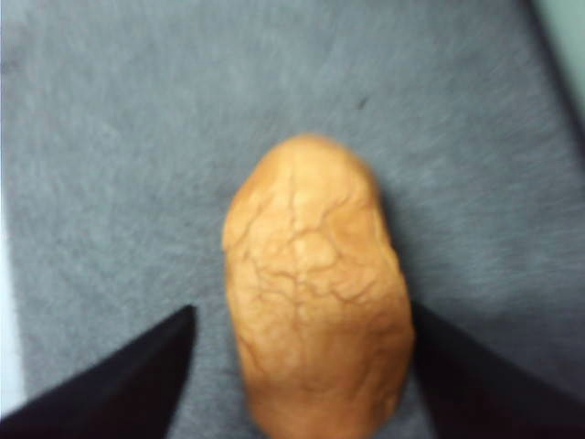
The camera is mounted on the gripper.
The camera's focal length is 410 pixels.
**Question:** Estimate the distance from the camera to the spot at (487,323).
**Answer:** 14.9 cm

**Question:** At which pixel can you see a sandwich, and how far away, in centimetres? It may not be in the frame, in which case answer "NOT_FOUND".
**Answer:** NOT_FOUND

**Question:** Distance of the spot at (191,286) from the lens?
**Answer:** 15.0 cm

